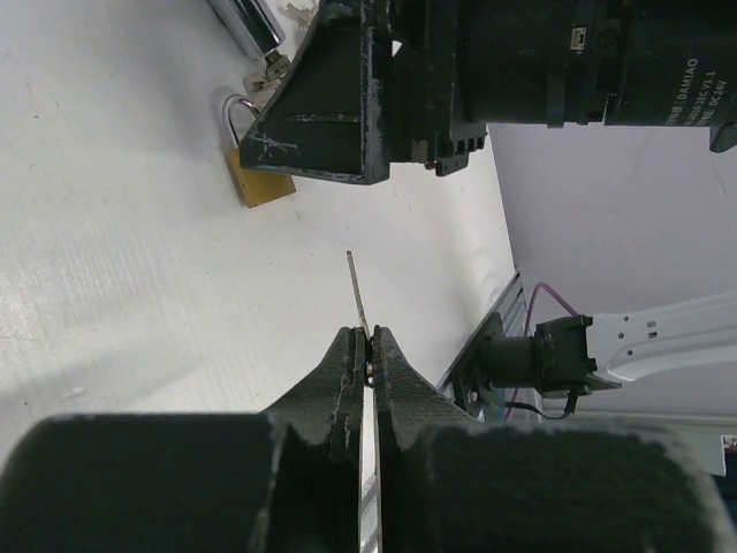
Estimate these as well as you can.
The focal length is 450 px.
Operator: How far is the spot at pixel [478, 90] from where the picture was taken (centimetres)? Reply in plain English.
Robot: From the viewpoint of this photo, the spot at pixel [478, 90] is 17.8 cm away.
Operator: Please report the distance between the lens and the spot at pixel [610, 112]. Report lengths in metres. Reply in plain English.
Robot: The distance between the lens and the spot at pixel [610, 112] is 0.167 m.
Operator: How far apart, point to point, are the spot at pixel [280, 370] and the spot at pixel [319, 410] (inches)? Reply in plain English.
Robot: Going straight from the spot at pixel [280, 370] to the spot at pixel [319, 410] covers 7.2 in.
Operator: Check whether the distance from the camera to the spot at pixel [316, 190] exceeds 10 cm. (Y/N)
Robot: Y
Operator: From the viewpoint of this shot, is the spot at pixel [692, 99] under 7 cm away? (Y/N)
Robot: N
